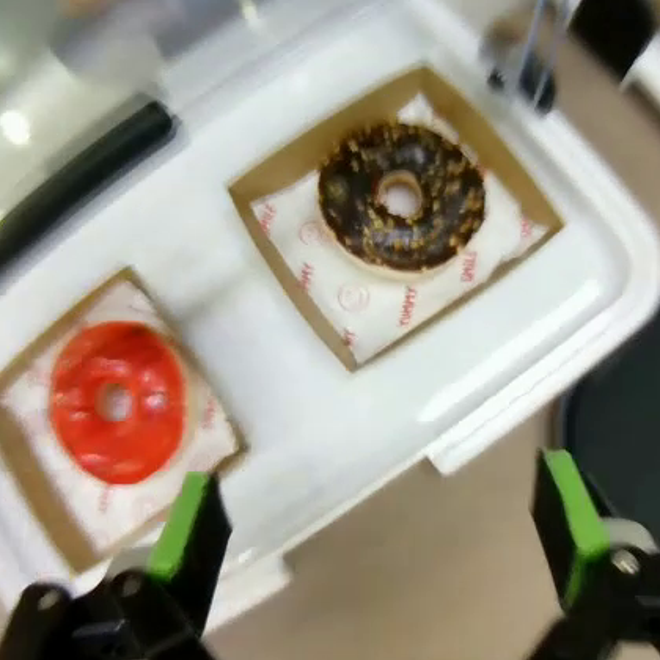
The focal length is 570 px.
Query: What sign is the red-iced donut near (118, 382)'s horizontal offset from centre if rightward counts as positive, negative or positive?
Result: negative
Query: For a loop over y counting down from height-1 in top-left-origin pixel coordinates, which is reached first, the chocolate-iced donut near (384, 154) or the red-iced donut near (118, 382)?
Result: the red-iced donut
Query: To increase the gap between the red-iced donut near (118, 382) and the chocolate-iced donut near (384, 154) by moving only the red-iced donut near (118, 382), do I sweep it left or right in the image?
Result: left
